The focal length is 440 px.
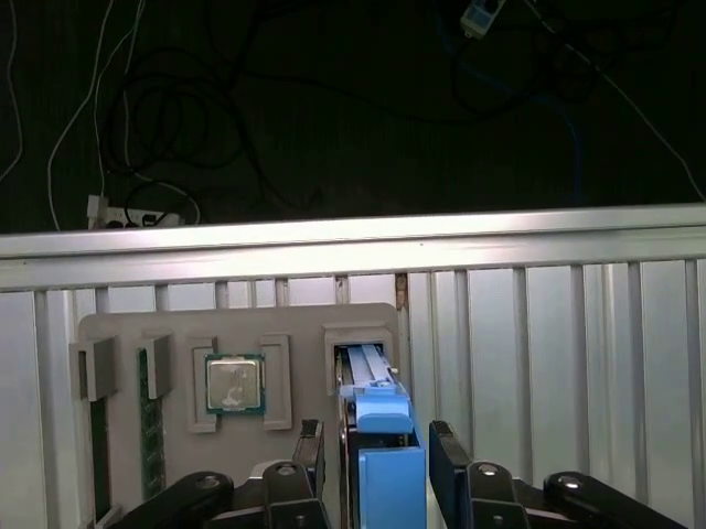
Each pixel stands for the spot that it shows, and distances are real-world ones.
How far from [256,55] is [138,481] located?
1.077 m

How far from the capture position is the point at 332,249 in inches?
11.43

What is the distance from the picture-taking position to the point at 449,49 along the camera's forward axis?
1.111m

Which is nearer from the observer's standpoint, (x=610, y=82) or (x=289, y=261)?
(x=289, y=261)

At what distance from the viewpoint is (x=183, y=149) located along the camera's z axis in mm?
1114

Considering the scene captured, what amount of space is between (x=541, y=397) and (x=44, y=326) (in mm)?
336

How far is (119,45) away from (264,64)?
38.1 centimetres

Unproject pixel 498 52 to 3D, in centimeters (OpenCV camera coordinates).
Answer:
(37.4, -56.2, 111.5)

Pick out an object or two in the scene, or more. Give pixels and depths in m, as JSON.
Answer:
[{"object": "tray", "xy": [167, 324], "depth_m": 0.279}, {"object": "processor chip", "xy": [234, 384], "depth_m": 0.269}, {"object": "disk", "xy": [388, 479], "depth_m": 0.132}]

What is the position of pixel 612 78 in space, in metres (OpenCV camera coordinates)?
(0.677, -0.499, 1.125)

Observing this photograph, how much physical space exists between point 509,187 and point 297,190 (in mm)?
546

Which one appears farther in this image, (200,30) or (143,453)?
(200,30)

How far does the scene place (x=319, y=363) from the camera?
0.926 feet

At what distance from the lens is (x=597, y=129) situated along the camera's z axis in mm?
1127

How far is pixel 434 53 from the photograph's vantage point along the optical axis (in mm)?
1110

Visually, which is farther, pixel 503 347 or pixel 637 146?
pixel 637 146

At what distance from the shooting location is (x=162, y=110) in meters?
1.114

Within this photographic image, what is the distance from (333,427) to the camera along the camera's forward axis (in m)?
0.281
